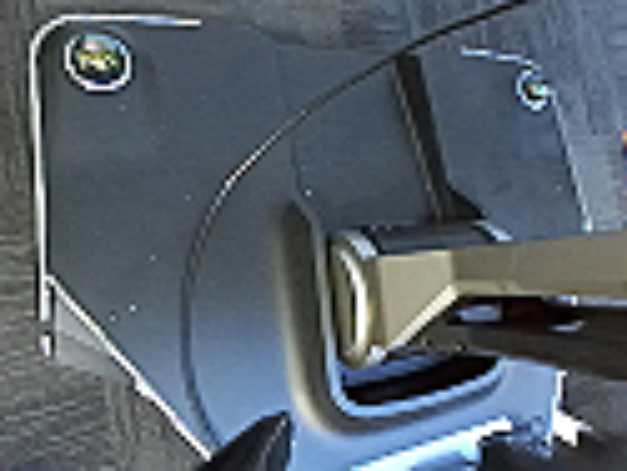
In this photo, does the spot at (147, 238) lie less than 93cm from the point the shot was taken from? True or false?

True

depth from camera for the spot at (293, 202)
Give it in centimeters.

Roughly 50.5cm

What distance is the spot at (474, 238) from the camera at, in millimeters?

Roughly 442mm

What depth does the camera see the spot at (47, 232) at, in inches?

Roughly 16.3in

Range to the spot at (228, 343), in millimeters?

Roughly 449mm

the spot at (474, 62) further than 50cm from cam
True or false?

True

